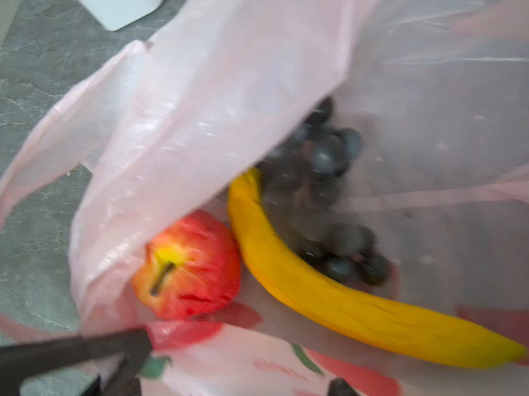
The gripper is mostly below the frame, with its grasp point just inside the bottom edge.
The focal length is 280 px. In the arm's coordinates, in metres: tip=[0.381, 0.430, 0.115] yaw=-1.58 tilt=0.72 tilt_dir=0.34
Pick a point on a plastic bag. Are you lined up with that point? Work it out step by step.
Plastic bag: at (496, 178)
Spot straight below the gripper: (274, 341)
Gap right in the image ~ 0.138 m
Gap up in the image ~ 0.094 m
Image right, in the arm's axes = (cos(yaw), sin(yaw)) = (cos(-1.58), sin(-1.58)) = (-0.009, -1.000)
Image up, in the arm's axes = (-sin(yaw), cos(yaw)) = (1.000, -0.009)
Move = gap right * image right + gap up * image up = 0.138 * (-0.009, -1.000) + 0.094 * (1.000, -0.009) = (0.093, -0.139) m
New position = tip + move = (0.381, 0.430) + (0.093, -0.139) = (0.474, 0.291) m
Distance to move = sqrt(0.093**2 + (-0.139)**2) = 0.167 m
Lined up (within 0.02 m)? 0.167 >= 0.02, so no
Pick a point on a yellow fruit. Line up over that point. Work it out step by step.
Yellow fruit: at (412, 330)
Spot straight below the gripper: (274, 341)
Gap right in the image ~ 0.074 m
Gap up in the image ~ 0.014 m
Image right, in the arm's axes = (cos(yaw), sin(yaw)) = (cos(-1.58), sin(-1.58)) = (-0.009, -1.000)
Image up, in the arm's axes = (-sin(yaw), cos(yaw)) = (1.000, -0.009)
Move = gap right * image right + gap up * image up = 0.074 * (-0.009, -1.000) + 0.014 * (1.000, -0.009) = (0.013, -0.074) m
New position = tip + move = (0.381, 0.430) + (0.013, -0.074) = (0.394, 0.356) m
Distance to move = sqrt(0.013**2 + (-0.074)**2) = 0.075 m
Already lined up (within 0.02 m)? 0.075 >= 0.02, so no
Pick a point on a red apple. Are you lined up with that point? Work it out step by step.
Red apple: at (187, 279)
Spot straight below the gripper: (274, 341)
Gap right in the image ~ -0.038 m
Gap up in the image ~ 0.038 m
Image right, in the arm's axes = (cos(yaw), sin(yaw)) = (cos(-1.58), sin(-1.58)) = (-0.009, -1.000)
Image up, in the arm's axes = (-sin(yaw), cos(yaw)) = (1.000, -0.009)
Move = gap right * image right + gap up * image up = -0.038 * (-0.009, -1.000) + 0.038 * (1.000, -0.009) = (0.038, 0.038) m
New position = tip + move = (0.381, 0.430) + (0.038, 0.038) = (0.419, 0.468) m
Distance to move = sqrt(0.038**2 + 0.038**2) = 0.054 m
Lined up (within 0.02 m)? 0.054 >= 0.02, so no
